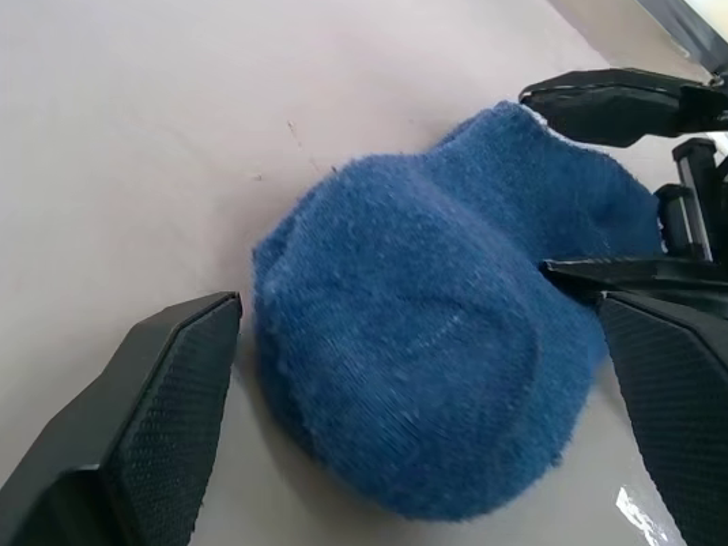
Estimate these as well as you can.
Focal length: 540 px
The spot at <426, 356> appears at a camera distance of 10.0 cm.
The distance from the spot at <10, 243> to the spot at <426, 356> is 7.5 cm.
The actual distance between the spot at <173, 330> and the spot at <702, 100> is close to 18.7 cm.
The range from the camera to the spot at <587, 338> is 13.0 cm.
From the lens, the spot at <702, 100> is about 17.8 cm away.
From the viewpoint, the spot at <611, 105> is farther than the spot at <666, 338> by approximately 9.9 cm.
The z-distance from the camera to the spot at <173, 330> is 7.9 cm.
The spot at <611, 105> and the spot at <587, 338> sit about 9.3 cm from each other.
